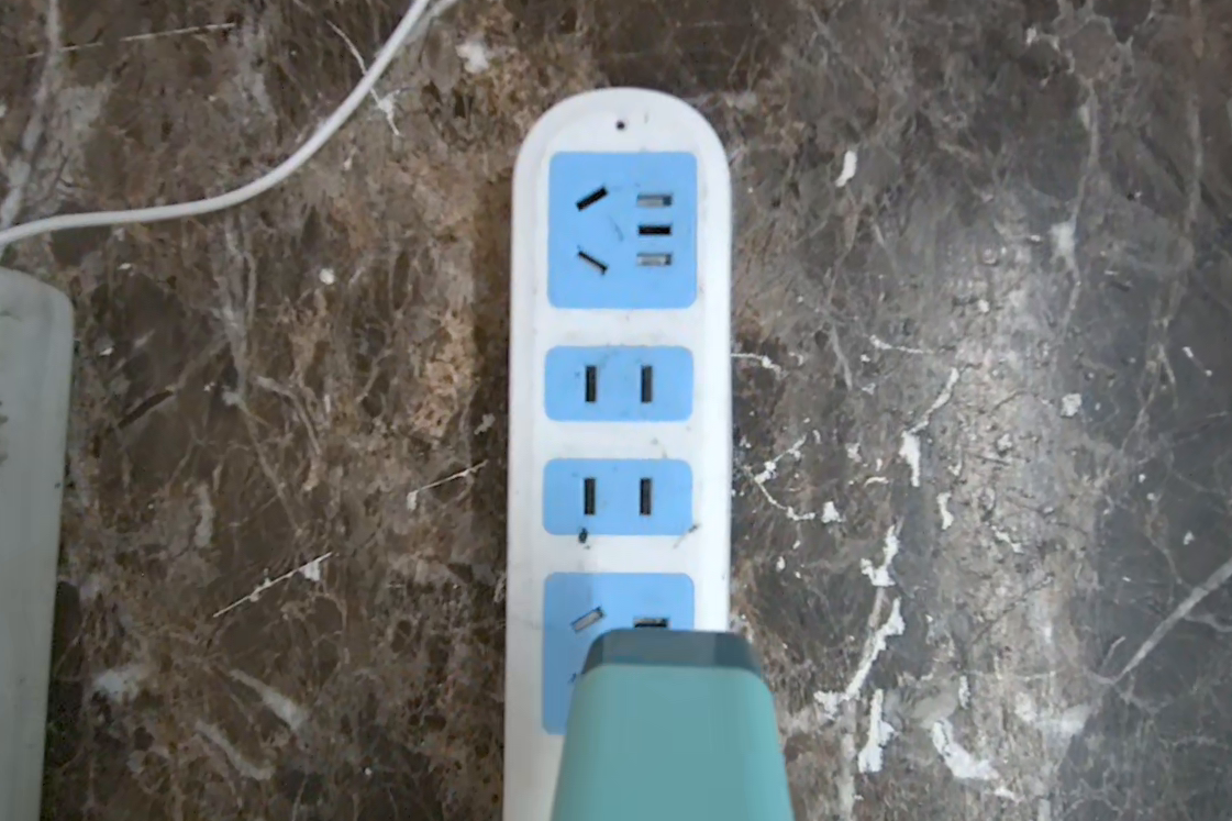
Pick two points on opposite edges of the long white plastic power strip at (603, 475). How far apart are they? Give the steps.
Physical size ≈ 5.0 cm
Edge pixels: (509, 474), (730, 477)
Size in the image = sqrt((730 - 509)^2 + (477 - 474)^2) = 221 px
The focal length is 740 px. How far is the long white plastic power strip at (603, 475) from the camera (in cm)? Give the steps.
Distance from the camera = focal length * physical size / size in the image = 740 * 5.0 / 221 = 16.7 cm
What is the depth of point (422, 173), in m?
0.199
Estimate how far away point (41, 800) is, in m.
0.195
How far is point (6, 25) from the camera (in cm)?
20.2
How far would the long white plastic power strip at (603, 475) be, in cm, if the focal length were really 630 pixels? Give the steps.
Distance from the camera = focal length * physical size / size in the image = 630 * 5.0 / 221 = 14.3 cm
